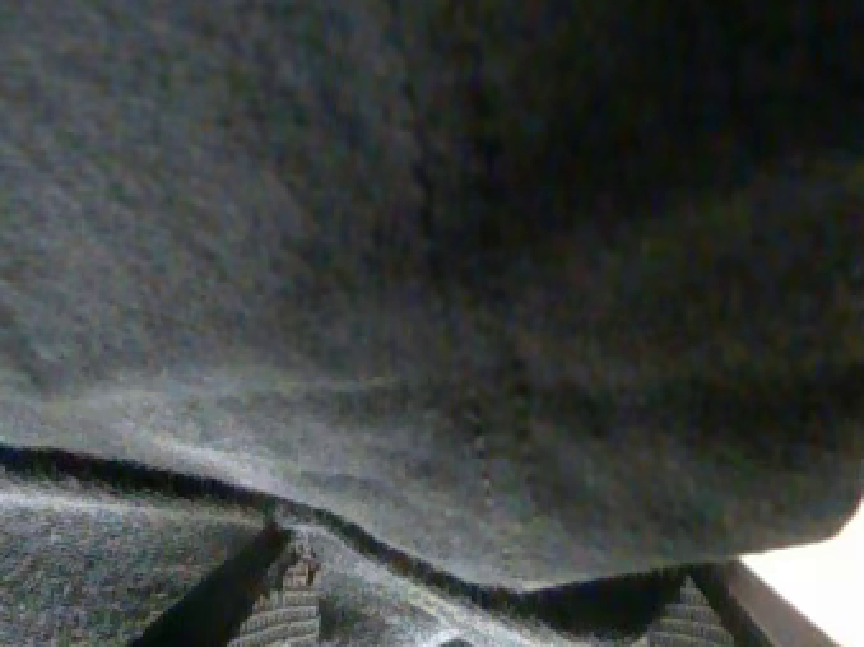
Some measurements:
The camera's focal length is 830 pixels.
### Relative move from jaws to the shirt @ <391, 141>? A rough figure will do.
left: 1cm, up: 6cm, back: 2cm

